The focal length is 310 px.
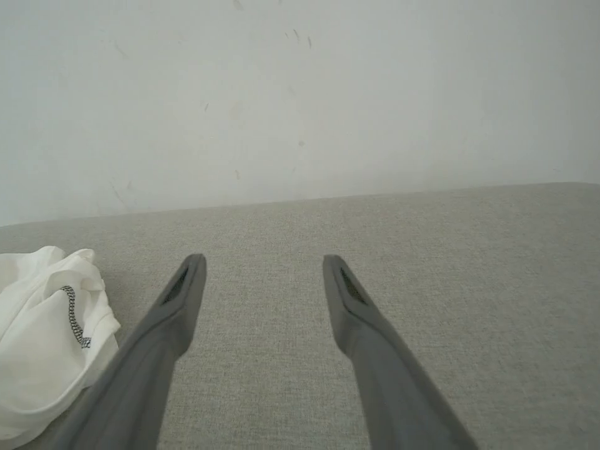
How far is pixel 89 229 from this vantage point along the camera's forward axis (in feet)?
1.404

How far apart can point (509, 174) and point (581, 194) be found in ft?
0.581

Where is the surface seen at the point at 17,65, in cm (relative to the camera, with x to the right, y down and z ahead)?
(-49.1, -27.9, 47.1)

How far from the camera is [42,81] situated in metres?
0.487

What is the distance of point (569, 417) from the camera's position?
18.4cm

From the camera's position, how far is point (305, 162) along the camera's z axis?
1.889 ft

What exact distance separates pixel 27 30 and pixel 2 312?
0.484 meters

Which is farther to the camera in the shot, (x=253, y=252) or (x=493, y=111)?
(x=493, y=111)

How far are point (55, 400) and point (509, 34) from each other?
2.180 ft

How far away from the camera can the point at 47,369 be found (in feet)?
0.637

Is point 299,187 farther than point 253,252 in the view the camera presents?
Yes

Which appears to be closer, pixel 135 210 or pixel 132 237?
pixel 132 237

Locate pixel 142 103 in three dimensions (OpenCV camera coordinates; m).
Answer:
(-0.275, -0.213, 0.510)

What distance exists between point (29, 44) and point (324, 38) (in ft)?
1.601

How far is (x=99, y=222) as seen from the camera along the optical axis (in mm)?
448

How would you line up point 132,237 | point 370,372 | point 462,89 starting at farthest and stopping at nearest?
point 462,89, point 132,237, point 370,372

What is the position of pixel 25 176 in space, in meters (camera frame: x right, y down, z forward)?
(-0.589, -0.104, 0.592)

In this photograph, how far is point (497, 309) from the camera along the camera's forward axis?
9.96 inches

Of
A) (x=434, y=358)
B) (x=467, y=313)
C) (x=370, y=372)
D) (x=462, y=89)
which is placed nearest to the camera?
(x=370, y=372)

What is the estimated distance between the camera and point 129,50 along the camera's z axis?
464mm

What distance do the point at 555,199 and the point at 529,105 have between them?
203mm

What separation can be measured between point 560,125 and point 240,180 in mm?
552

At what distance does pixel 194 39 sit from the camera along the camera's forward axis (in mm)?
458
